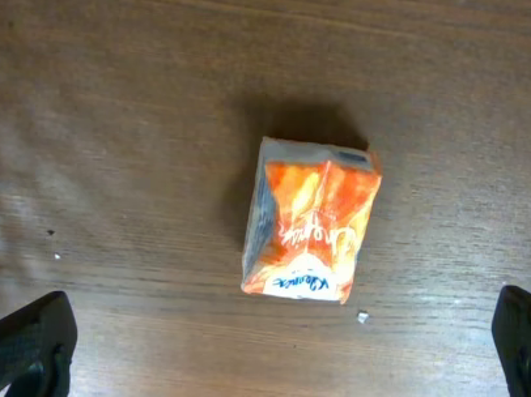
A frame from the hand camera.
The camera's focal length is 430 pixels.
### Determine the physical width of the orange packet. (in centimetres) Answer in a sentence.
The orange packet is approximately 5.3 cm in width.

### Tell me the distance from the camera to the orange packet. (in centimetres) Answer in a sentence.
From the viewpoint of this photo, the orange packet is 17.5 cm away.

